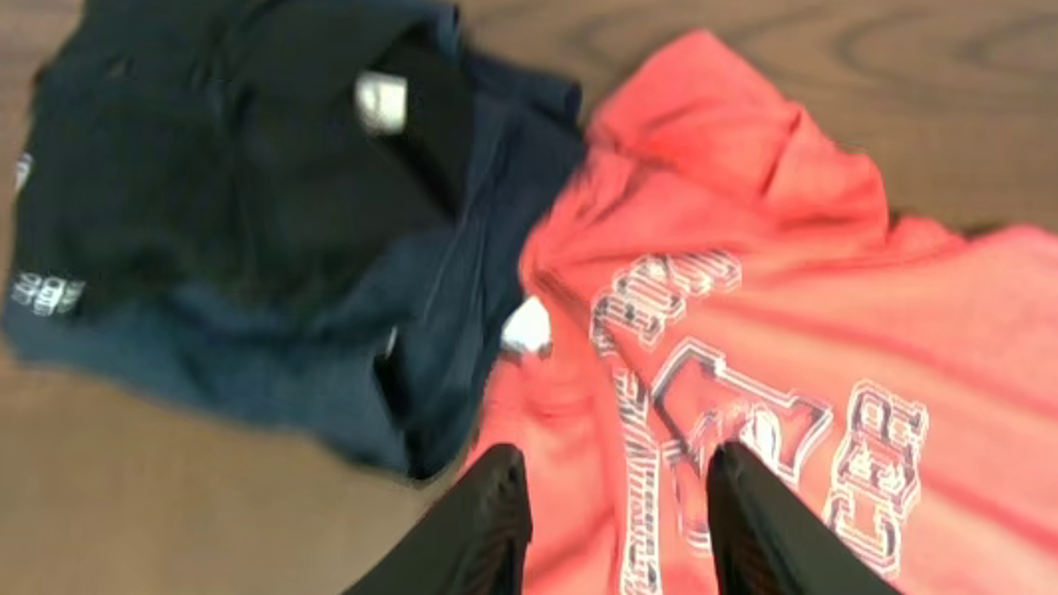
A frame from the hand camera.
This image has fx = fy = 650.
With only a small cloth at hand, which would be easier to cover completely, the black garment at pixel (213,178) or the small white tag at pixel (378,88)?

the small white tag

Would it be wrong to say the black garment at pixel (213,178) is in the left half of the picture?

no

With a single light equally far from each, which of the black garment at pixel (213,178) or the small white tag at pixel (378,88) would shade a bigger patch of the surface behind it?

the black garment

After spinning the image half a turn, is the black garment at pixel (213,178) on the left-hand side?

no

